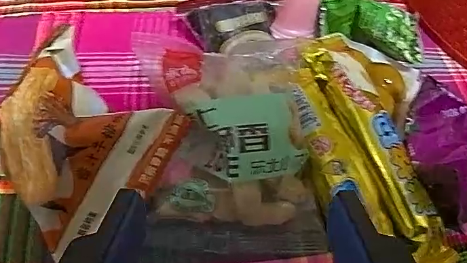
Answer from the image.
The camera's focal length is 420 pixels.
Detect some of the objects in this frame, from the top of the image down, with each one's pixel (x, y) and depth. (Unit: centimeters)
- yellow snack packet: [337, 164]; 17.9 cm
- clear plastic snack bag: [244, 164]; 15.6 cm

